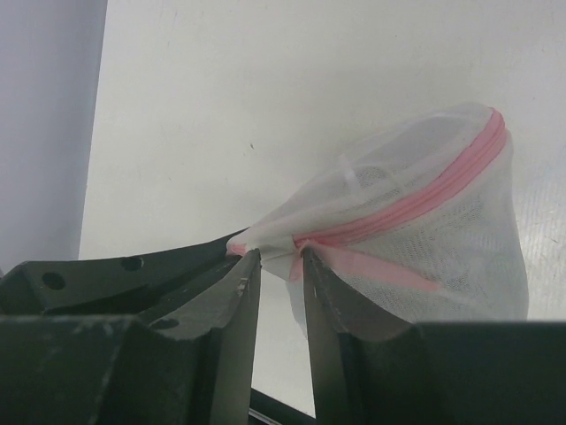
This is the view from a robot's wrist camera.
Of pixel 531,114 and pixel 398,217, the one sitting further away is pixel 531,114.
Pixel 35,282 lies at a distance from pixel 398,217 of about fifteen centimetres.
Along the camera's viewing axis, pixel 35,282 is twelve centimetres out.
The estimated depth of pixel 257,407 from the camera is thirty-nine centimetres.
